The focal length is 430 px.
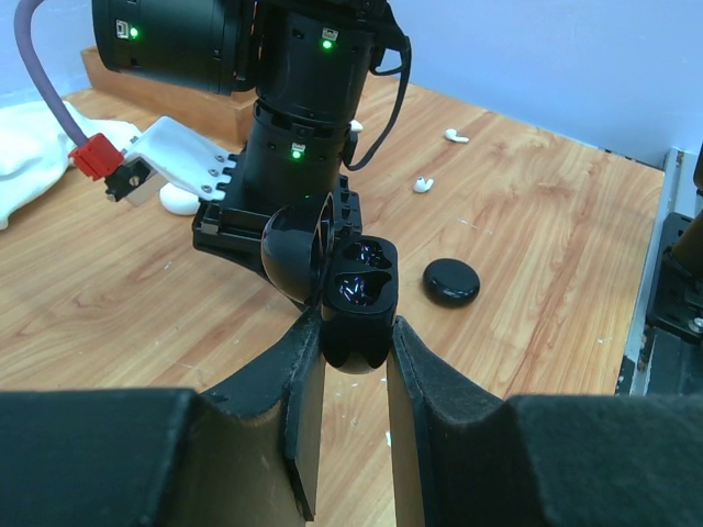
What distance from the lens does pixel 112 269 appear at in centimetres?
35.3

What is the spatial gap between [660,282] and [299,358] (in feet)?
1.393

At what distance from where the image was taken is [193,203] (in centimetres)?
40.4

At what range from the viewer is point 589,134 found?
693 millimetres

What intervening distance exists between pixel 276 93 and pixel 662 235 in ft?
1.485

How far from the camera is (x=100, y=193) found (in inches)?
16.61

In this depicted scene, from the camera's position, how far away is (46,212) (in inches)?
15.54

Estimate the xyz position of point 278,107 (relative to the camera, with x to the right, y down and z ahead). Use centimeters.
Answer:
(-4.0, -8.1, 21.6)

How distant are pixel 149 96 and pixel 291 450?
57.7cm

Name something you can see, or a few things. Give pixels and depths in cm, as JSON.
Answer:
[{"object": "open case", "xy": [357, 288], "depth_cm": 11.5}]

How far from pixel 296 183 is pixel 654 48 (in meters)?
0.621

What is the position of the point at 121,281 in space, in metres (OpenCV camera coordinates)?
(-0.192, 0.011, 0.345)

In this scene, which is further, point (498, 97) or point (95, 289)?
point (498, 97)

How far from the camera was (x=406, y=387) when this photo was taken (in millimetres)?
84

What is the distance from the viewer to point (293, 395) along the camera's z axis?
81mm

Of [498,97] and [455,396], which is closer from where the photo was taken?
[455,396]

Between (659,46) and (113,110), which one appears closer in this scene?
(113,110)

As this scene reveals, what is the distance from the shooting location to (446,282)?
1.171 feet
